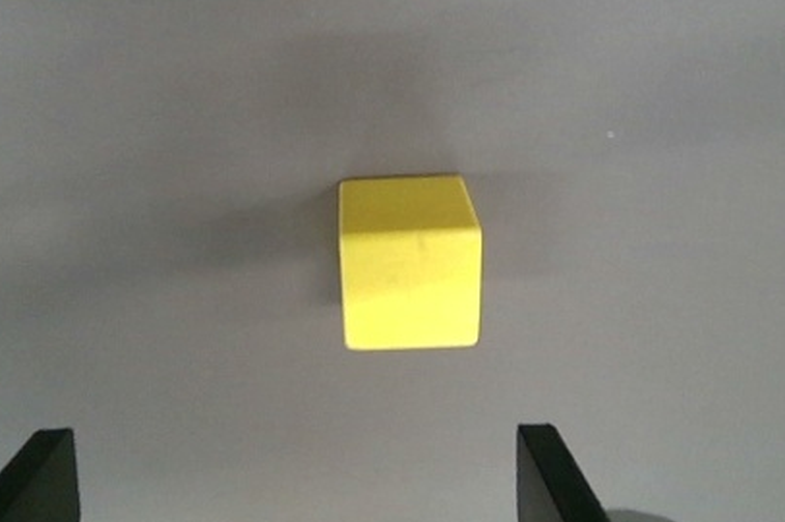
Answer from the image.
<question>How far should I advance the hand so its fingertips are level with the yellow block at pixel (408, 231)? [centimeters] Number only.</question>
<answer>10.1</answer>
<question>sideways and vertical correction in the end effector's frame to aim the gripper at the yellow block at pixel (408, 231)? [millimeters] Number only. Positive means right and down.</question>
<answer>(33, -26)</answer>
